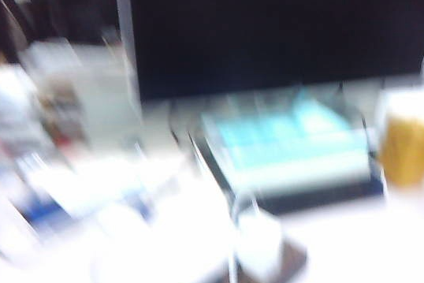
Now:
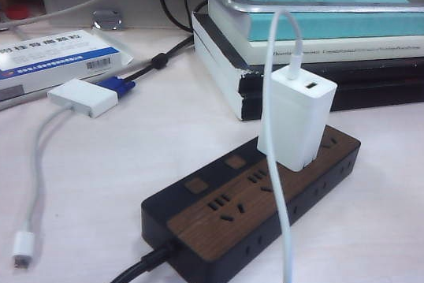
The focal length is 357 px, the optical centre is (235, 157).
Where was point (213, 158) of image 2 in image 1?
[211, 265]
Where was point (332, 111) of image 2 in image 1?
[296, 217]
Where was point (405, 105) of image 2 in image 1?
[351, 207]
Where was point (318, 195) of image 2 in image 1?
out of view
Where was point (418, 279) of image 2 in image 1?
out of view
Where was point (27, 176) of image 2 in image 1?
out of view
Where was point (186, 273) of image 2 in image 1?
out of view
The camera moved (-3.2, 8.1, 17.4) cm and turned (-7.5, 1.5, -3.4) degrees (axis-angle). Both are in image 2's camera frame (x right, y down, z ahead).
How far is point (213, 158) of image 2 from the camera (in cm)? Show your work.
Same point in image 1: (211, 265)
Lens distortion: small
With the camera's turn undone = (211, 265) rotated by (7.5, -1.5, 3.4) degrees = (198, 214)
Shift in y = 214 − 158 = 56 px
Pixels from centre = 214 − 157 = 57 px
Depth = (focal length × move down − pixels from centre × move ahead) ÷ shift = (357 × 8.1 − 57 × 17.4) ÷ 56 = (2891.7 − 991.8) ÷ 56 = 1899.9 ÷ 56 = 33.9 cm
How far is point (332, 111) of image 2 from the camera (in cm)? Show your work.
Same point in image 1: (296, 217)
Lens distortion: small
With the camera's turn undone = (296, 217) rotated by (7.5, -1.5, 3.4) degrees = (283, 173)
Shift in y = 173 − 111 = 62 px
Pixels from centre = 173 − 157 = 16 px
Depth = (focal length × move down − pixels from centre × move ahead) ÷ shift = (357 × 8.1 − 16 × 17.4) ÷ 62 = (2891.7 − 278.4) ÷ 62 = 2613.3 ÷ 62 = 42.2 cm
